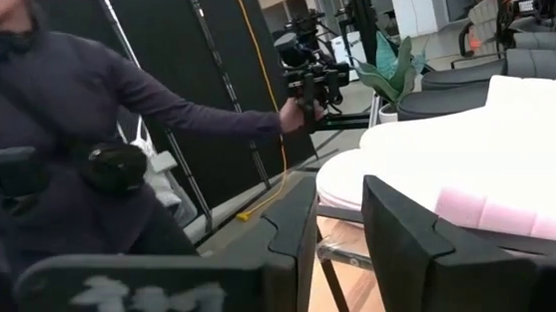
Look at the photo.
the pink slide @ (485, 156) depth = 20.6 cm.
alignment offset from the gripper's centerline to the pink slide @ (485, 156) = Right: 10.4 cm; down: 3.0 cm.
